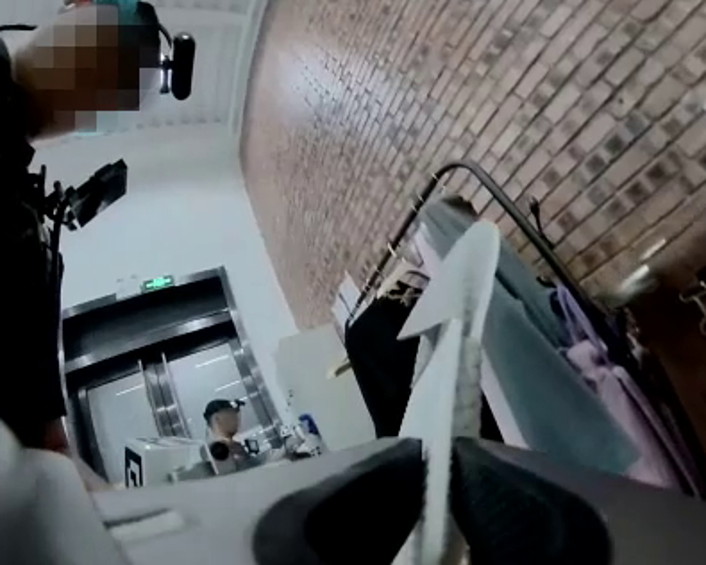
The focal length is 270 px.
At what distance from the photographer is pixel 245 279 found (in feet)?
10.230

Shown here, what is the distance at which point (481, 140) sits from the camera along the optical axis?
74.8 cm

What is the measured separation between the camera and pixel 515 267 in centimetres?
51.3

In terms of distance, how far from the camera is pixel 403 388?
2.288ft

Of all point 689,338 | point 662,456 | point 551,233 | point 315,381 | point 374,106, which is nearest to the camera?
point 689,338

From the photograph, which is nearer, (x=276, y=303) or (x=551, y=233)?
(x=551, y=233)

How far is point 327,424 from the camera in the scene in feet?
5.238

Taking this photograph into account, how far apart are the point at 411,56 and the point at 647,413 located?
1.365 metres

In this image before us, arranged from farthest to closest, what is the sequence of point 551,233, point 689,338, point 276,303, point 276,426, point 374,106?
point 276,303 → point 276,426 → point 374,106 → point 551,233 → point 689,338

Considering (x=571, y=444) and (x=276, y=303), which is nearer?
(x=571, y=444)

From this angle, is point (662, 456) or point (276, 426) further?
point (276, 426)

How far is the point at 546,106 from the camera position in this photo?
1.786 feet

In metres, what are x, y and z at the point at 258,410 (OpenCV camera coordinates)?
(-0.949, 1.173, 2.480)

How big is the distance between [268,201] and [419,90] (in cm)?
231.4

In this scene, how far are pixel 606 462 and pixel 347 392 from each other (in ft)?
5.458

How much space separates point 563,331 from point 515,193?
0.461 m

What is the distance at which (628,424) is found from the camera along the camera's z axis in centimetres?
23.8

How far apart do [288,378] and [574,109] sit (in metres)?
2.017

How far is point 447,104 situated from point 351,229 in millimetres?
867

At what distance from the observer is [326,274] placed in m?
2.007

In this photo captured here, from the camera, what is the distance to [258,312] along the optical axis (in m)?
2.950

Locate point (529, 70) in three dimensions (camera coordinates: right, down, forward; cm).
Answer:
(44.5, -62.8, 55.6)

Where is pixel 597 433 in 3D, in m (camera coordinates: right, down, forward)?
(0.290, 0.189, 0.210)
